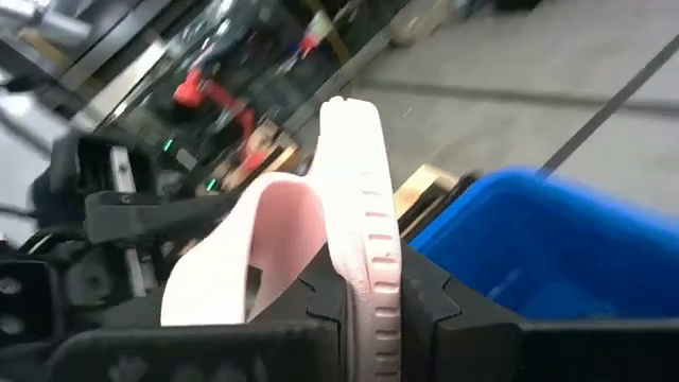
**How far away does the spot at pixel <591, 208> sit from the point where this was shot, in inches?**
12.1

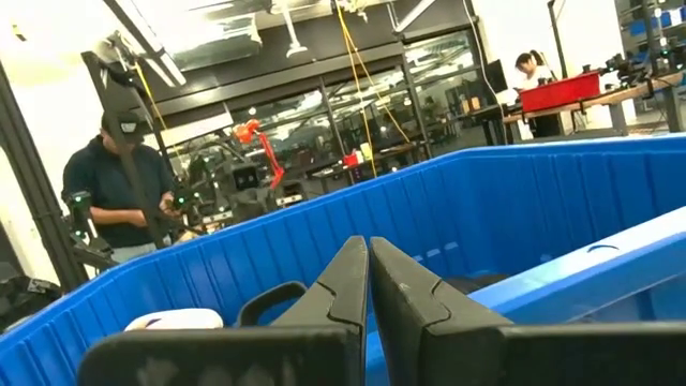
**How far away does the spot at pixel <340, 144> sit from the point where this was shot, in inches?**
200.0

